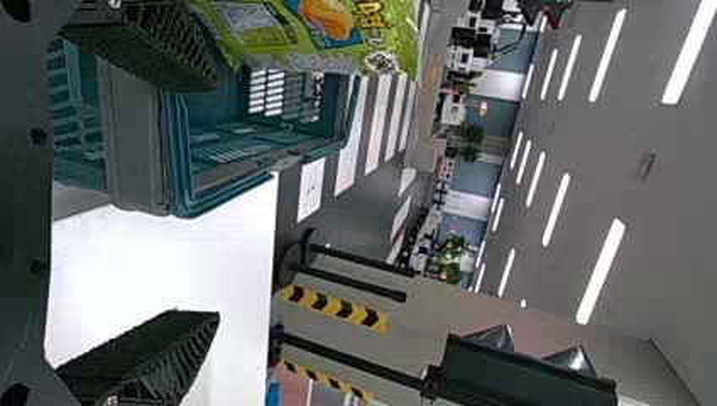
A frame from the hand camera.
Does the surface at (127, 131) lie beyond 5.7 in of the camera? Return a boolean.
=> True
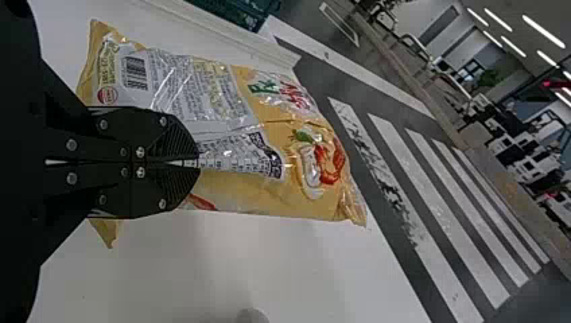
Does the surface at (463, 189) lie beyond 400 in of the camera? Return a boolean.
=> False
